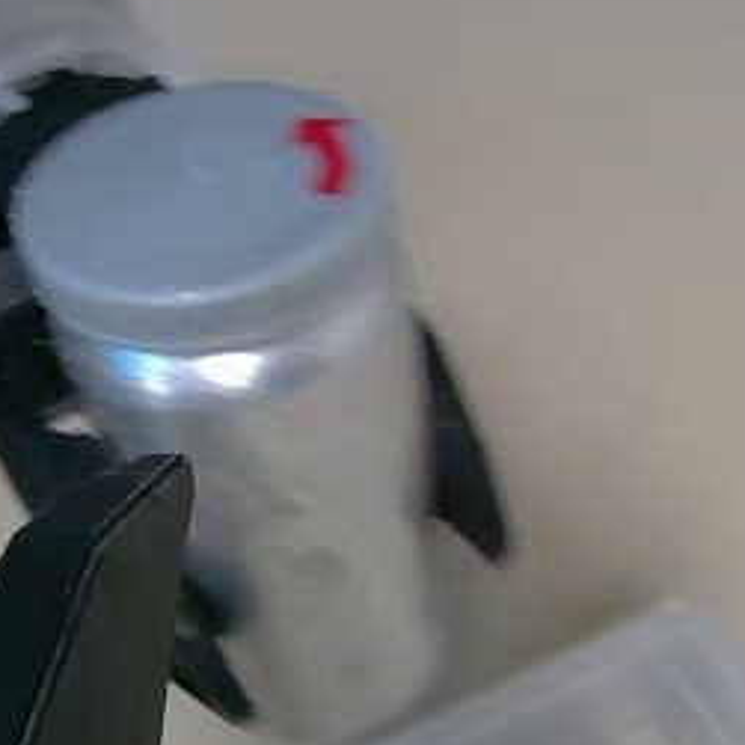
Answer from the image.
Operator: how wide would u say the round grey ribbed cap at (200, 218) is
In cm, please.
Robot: 4.4
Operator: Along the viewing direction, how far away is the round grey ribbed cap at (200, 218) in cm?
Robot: 13.4
